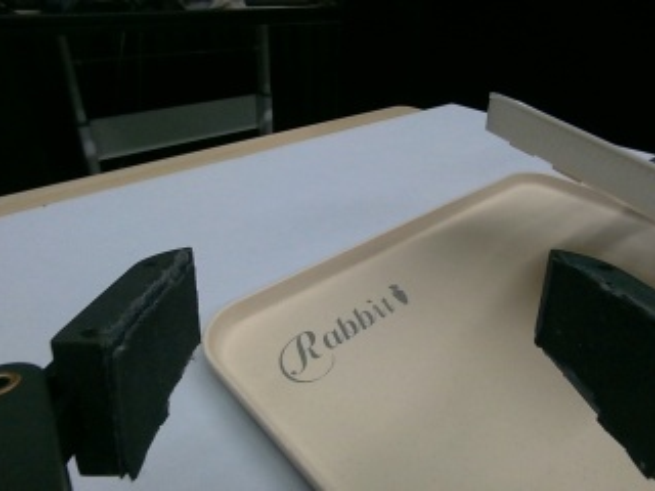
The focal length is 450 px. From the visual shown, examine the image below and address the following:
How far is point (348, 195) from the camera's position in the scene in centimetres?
41.9

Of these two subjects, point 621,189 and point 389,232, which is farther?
point 389,232

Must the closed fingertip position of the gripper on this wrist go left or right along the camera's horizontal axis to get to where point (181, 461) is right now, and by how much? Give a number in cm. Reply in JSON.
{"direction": "left", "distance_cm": 7.4}

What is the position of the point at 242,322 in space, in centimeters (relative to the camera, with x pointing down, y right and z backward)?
(4.5, -5.0, -26.3)

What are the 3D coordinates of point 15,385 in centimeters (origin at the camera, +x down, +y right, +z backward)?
(1.9, -4.3, -6.1)

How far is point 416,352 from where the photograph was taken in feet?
0.811

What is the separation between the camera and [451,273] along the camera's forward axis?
12.27 inches

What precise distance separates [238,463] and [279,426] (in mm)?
23

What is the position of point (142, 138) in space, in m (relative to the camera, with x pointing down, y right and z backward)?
(-0.433, -0.746, -1.789)

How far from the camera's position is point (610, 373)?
0.077 metres

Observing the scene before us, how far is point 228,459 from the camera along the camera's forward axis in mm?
195

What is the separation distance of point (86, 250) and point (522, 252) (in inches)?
12.87

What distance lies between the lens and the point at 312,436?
0.202 m

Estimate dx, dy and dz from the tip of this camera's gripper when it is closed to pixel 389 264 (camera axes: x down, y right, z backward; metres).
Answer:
(0.006, 0.034, -0.204)

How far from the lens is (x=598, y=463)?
19.2 cm

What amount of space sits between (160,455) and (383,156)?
39.0cm

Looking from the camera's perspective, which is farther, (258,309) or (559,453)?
(258,309)

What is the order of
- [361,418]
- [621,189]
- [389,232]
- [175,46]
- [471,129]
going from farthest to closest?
[175,46]
[471,129]
[389,232]
[621,189]
[361,418]

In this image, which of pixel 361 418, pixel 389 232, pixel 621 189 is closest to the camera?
pixel 361 418

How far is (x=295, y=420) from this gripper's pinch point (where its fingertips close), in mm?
123

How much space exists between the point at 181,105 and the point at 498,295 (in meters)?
1.858

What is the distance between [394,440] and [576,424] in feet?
0.290

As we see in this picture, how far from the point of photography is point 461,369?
0.778 ft

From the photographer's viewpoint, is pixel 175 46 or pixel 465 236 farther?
pixel 175 46

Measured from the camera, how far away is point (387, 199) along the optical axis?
0.413 metres

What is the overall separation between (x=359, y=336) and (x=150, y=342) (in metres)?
0.192

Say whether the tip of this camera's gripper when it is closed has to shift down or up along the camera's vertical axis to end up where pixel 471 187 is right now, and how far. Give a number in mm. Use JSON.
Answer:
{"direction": "up", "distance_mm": 65}
